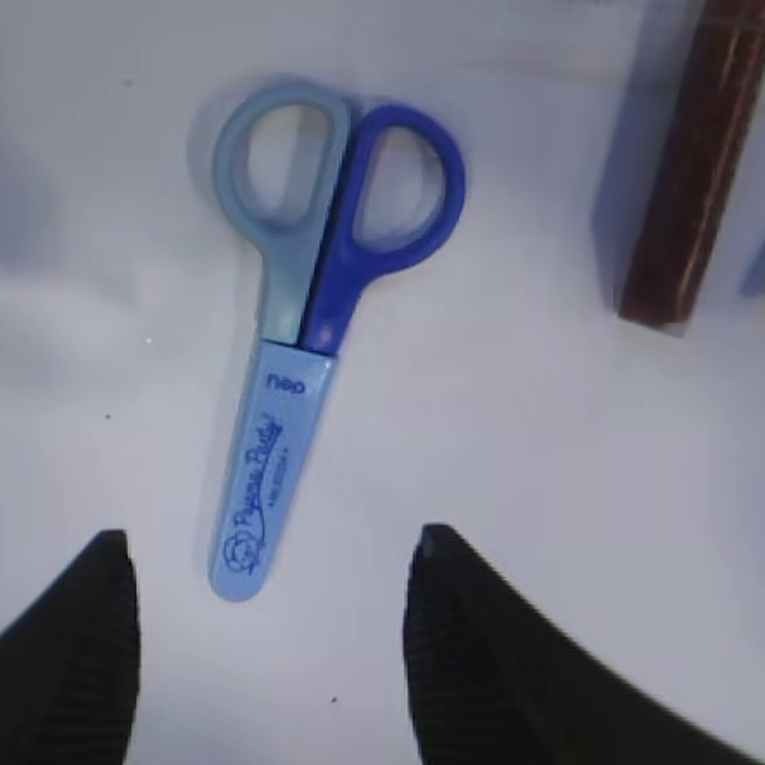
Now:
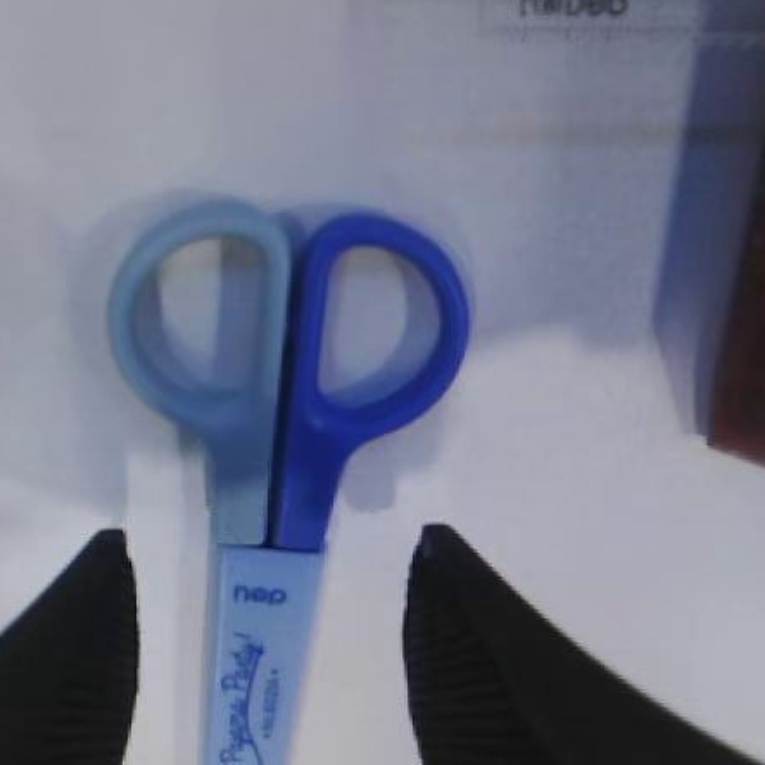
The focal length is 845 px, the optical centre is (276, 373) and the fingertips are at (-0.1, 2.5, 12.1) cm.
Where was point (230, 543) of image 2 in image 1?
[271, 339]
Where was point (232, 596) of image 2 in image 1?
[265, 382]
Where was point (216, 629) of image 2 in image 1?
[249, 409]
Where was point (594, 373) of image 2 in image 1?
[545, 253]
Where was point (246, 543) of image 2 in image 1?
[282, 341]
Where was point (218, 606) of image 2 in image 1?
[253, 390]
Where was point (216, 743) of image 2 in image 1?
[233, 507]
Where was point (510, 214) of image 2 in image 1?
[503, 121]
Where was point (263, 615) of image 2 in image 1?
[286, 401]
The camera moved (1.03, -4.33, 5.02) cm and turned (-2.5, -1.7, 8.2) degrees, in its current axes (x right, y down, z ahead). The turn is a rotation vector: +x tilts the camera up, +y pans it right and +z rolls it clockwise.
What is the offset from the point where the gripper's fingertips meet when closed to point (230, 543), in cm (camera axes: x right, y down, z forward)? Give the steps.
In image 1: (271, 339)
Lens distortion: small
Without the rotation = (271, 339) rotated by (2.5, 1.7, -8.2) degrees = (289, 301)
Parallax in y = 301 - 543 = -242 px
Pixels from centre = 301 - 373 = -72 px
Depth = (focal length × move down - pixels from centre × move ahead) / parallax = (845 × (-4.33) - (-72) × 5.02) / (-242) = (-3658.85 - (-361.44)) / (-242) = -3297.41 / (-242) = 13.6 cm
Right of the camera = (x - centre x) × depth / focal length = (230 - 276) × 13.6 / 845 = -0.7 cm
Down from the camera = (y - centre y) × depth / focal length = (543 - 373) × 13.6 / 845 = 2.7 cm
From the fingertips = (right, down, depth) - fingertips = (-0.7, 2.7, 13.6) - (-0.1, 2.5, 12.1) = (-0.6, 0.2, 1.5) cm
If I closed now, would that point be between the fingertips? maybe
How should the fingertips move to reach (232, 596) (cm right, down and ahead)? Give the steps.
In image 1: (265, 382)
Lens distortion: small
Without the rotation = (265, 382) rotated by (2.5, 1.7, -8.2) degrees = (289, 345)
Parallax in y = 345 - 596 = -251 px
Pixels from centre = 345 - 373 = -28 px
Depth = (focal length × move down - pixels from centre × move ahead) / parallax = (845 × (-4.33) - (-28) × 5.02) / (-251) = (-3658.85 - (-140.56)) / (-251) = -3518.29 / (-251) = 14.0 cm
Right of the camera = (x - centre x) × depth / focal length = (232 - 276) × 14.0 / 845 = -0.7 cm
Down from the camera = (y - centre y) × depth / focal length = (596 - 373) × 14.0 / 845 = 3.7 cm
From the fingertips = (right, down, depth) - fingertips = (-0.7, 3.7, 14.0) - (-0.1, 2.5, 12.1) = (-0.6, 1.2, 1.9) cm
If I closed now, would that point be between the fingertips? no
